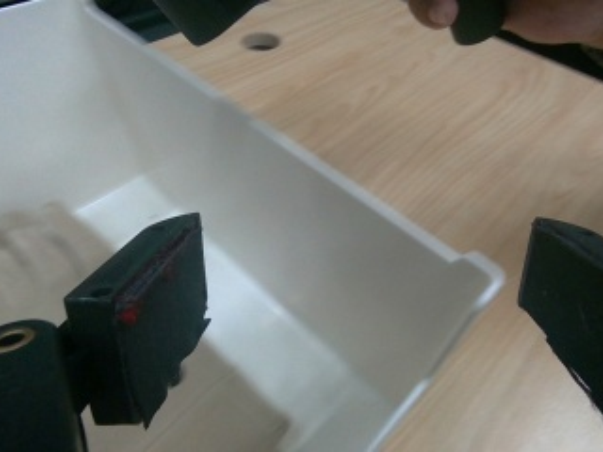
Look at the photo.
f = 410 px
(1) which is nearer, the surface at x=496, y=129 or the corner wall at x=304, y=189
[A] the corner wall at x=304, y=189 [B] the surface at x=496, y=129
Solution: [A]
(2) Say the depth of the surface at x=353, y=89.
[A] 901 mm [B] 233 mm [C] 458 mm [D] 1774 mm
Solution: [C]
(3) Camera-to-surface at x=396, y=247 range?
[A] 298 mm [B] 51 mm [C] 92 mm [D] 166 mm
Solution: [D]
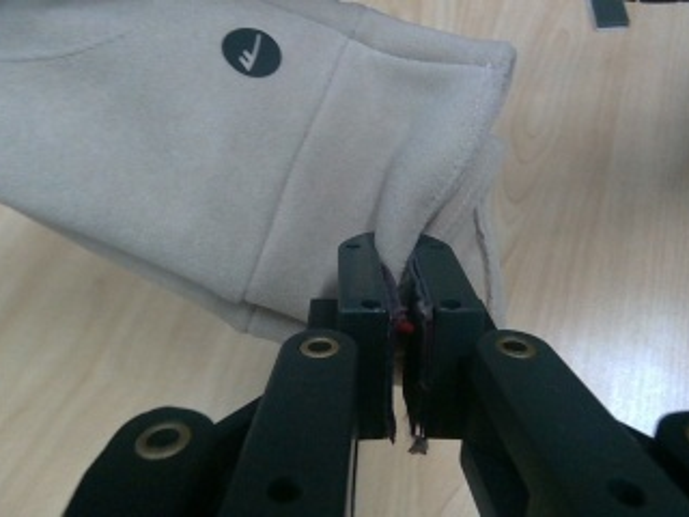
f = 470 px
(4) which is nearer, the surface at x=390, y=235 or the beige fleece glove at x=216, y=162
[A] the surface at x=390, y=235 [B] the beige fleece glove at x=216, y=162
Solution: [A]
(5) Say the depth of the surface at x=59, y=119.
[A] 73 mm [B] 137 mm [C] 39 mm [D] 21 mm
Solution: [B]
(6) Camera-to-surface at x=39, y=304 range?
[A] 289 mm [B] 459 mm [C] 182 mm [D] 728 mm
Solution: [A]
